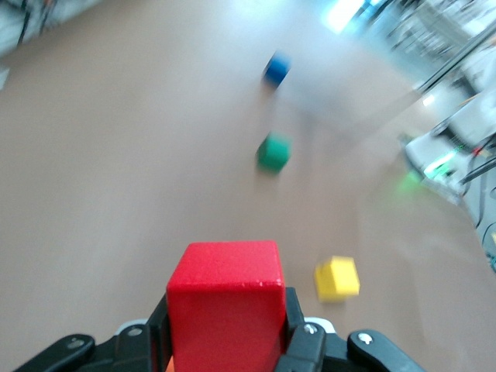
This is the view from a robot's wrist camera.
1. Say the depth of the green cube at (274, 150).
594 mm
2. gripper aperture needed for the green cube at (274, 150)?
62 mm
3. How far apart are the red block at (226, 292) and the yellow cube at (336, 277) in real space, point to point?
396 mm
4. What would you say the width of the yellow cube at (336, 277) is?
70 mm
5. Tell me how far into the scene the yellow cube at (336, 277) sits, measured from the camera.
481 mm
